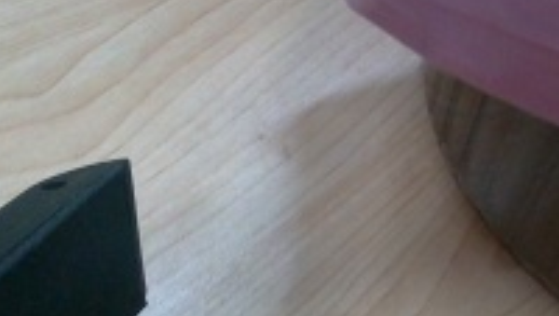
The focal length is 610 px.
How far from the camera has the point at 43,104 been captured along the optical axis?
0.549 feet

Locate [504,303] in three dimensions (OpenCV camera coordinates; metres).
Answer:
(0.052, 0.034, 0.134)

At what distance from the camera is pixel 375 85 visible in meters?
0.176

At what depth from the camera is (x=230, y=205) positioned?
0.150m

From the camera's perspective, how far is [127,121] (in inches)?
6.48

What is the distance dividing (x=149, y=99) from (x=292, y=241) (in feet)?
0.189

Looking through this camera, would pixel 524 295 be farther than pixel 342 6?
No

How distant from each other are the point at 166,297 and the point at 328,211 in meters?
0.042

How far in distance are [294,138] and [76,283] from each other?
92 millimetres

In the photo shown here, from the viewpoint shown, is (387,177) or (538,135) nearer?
(538,135)

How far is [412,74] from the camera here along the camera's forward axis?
0.589ft

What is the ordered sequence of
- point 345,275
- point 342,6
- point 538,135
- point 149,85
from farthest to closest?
point 342,6 > point 149,85 > point 345,275 > point 538,135

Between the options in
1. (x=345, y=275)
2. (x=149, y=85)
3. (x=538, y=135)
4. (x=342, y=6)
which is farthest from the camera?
(x=342, y=6)

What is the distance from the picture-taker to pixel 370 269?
0.139 meters

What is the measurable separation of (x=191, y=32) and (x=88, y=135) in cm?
4.6

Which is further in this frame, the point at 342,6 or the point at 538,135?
the point at 342,6

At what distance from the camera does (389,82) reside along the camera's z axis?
0.177 m

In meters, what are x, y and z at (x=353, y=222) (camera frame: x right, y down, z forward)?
(0.018, 0.016, 0.147)

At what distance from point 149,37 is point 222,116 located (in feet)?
0.121

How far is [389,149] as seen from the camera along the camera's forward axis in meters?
0.161

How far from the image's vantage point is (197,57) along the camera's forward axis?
18.0 centimetres

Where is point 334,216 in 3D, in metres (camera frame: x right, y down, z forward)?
(0.014, 0.014, 0.148)

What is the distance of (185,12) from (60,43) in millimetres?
37
